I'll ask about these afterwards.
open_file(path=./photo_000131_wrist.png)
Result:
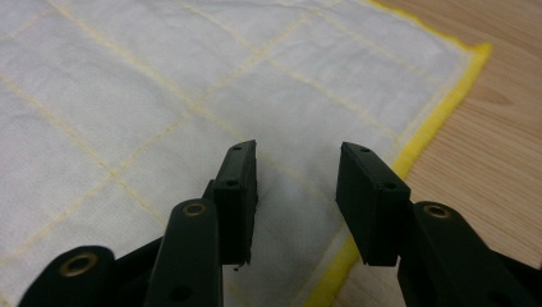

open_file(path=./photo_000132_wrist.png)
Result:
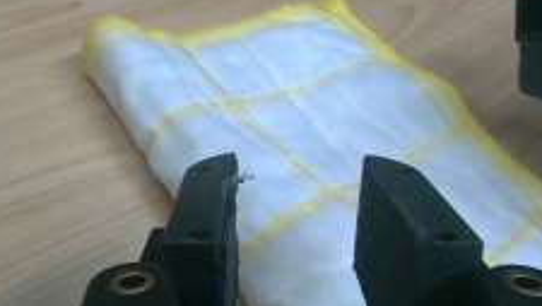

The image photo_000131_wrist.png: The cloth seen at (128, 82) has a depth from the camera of 13.2 centimeters.
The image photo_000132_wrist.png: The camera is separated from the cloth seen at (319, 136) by 18.6 centimeters.
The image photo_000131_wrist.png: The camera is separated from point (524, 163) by 12.9 centimeters.
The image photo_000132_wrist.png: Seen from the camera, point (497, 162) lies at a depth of 21.7 centimeters.
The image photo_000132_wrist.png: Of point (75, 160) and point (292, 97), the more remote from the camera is point (292, 97).
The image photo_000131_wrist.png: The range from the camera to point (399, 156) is 12.5 centimeters.
